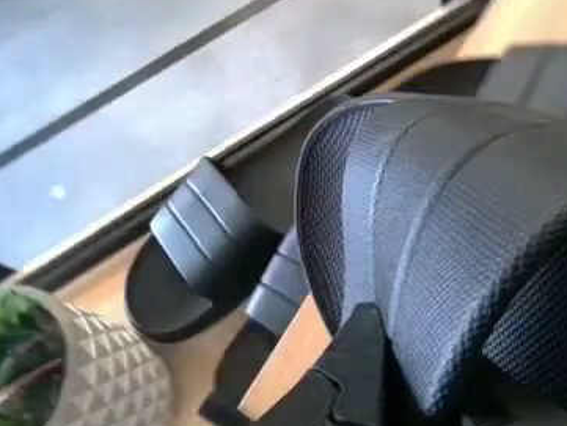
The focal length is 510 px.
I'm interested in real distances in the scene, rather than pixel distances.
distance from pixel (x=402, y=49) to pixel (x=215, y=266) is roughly 283 mm
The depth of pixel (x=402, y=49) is 501 mm.
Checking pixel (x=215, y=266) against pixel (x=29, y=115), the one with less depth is pixel (x=215, y=266).
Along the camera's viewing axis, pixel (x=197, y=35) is 1994 mm out.
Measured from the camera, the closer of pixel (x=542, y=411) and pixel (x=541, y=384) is pixel (x=542, y=411).
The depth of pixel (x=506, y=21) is 314 mm.
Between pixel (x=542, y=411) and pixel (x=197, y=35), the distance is 2082 mm.
